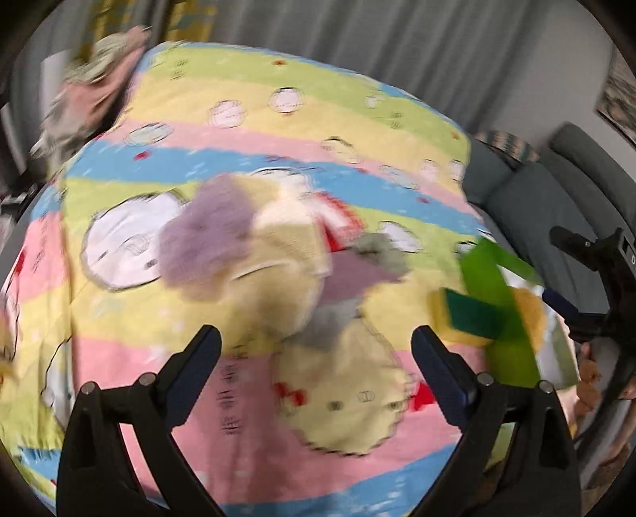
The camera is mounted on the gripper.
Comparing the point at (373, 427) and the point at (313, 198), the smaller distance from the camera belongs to the point at (373, 427).
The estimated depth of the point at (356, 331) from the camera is 232 mm.
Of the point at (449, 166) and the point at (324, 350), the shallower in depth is the point at (324, 350).
